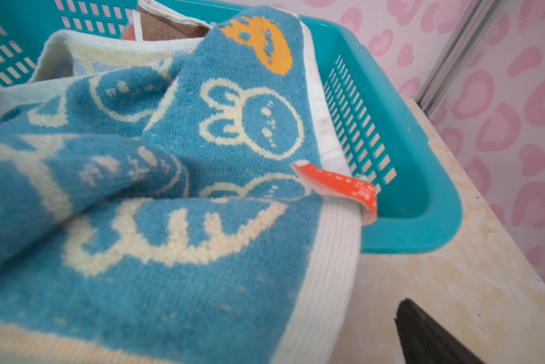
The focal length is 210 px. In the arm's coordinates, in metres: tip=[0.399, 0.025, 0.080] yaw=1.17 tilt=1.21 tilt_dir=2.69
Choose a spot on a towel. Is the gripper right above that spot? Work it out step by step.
Towel: pixel (171, 261)
Going straight down, the gripper lands at: (274, 342)
Gap right in the picture ≈ -0.035 m
Gap up in the picture ≈ -0.003 m
Picture right, in the arm's axes = (cos(yaw), sin(yaw)) = (cos(1.17), sin(1.17)) = (0.390, 0.921)
Picture up, in the arm's axes = (-sin(yaw), cos(yaw)) = (-0.921, 0.390)
Move = gap right × picture right + gap up × picture up = -0.035 × (0.390, 0.921) + (-0.003) × (-0.921, 0.390) = (-0.011, -0.033) m
Target = tip + move = (0.399, 0.025) + (-0.011, -0.033) = (0.388, -0.008) m
Length of the move = √((-0.011)² + (-0.033)²) = 0.035 m
Lined up (within 0.02 m)? 0.035 ≥ 0.02, so no
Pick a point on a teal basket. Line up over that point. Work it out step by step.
Teal basket: pixel (381, 134)
Going straight down, the gripper lands at: (274, 342)
Gap right in the picture ≈ 0.058 m
Gap up in the picture ≈ 0.095 m
Picture right, in the arm's axes = (cos(yaw), sin(yaw)) = (cos(1.17), sin(1.17)) = (0.390, 0.921)
Picture up, in the arm's axes = (-sin(yaw), cos(yaw)) = (-0.921, 0.390)
Move = gap right × picture right + gap up × picture up = 0.058 × (0.390, 0.921) + 0.095 × (-0.921, 0.390) = (-0.065, 0.090) m
Target = tip + move = (0.399, 0.025) + (-0.065, 0.090) = (0.334, 0.115) m
Length of the move = √((-0.065)² + 0.090²) = 0.111 m
Already lined up (within 0.02 m)? 0.111 ≥ 0.02, so no
